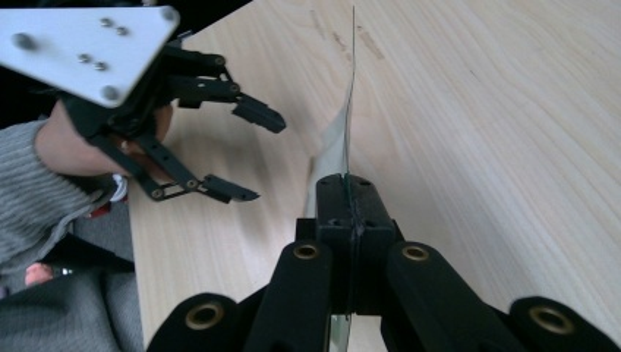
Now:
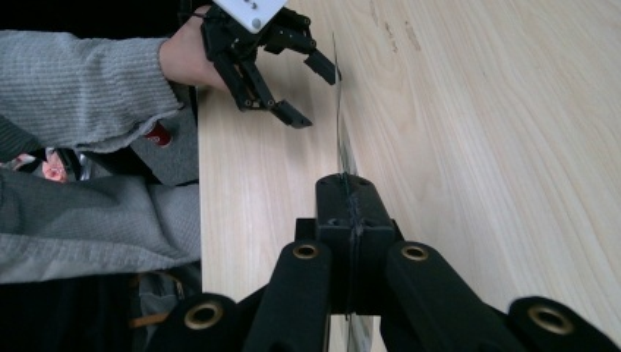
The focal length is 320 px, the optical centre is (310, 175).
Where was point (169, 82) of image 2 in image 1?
[65, 177]
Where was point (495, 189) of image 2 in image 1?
[529, 233]
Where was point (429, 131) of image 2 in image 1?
[418, 164]
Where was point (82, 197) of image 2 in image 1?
[13, 318]
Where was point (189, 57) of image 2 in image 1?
[73, 143]
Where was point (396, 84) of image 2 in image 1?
[361, 108]
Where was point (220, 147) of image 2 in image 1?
[158, 235]
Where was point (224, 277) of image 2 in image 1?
out of view
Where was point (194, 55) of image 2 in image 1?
[77, 138]
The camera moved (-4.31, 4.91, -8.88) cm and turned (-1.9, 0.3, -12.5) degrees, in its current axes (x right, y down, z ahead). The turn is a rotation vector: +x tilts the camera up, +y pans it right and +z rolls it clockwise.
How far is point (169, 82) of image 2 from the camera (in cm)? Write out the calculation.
Match in image 1: (65, 177)
Lens distortion: small
Corrected for the turn = (65, 177) rotated by (1.9, -0.3, 12.5) degrees = (68, 113)
Parallax in x = 68 - 169 = -101 px
Pixels from centre = 68 - 310 = -242 px
Depth = (focal length * move right - pixels from centre * move ahead) / parallax = (320 * (-4.31) - (-242) * (-8.88)) / (-101) = (-1379.2 - 2148.96) / (-101) = -3528.16 / (-101) = 34.9 cm
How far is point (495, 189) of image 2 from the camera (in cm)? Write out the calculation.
Match in image 1: (529, 233)
Lens distortion: small
Corrected for the turn = (529, 233) rotated by (1.9, -0.3, 12.5) degrees = (508, 267)
Parallax in y = 267 - 189 = 78 px
Pixels from centre = 267 - 175 = 92 px
Depth = (focal length * move down - pixels from centre * move ahead) / parallax = (320 * 4.91 - 92 * (-8.88)) / 78 = (1571.2 - (-816.96)) / 78 = 2388.16 / 78 = 30.6 cm
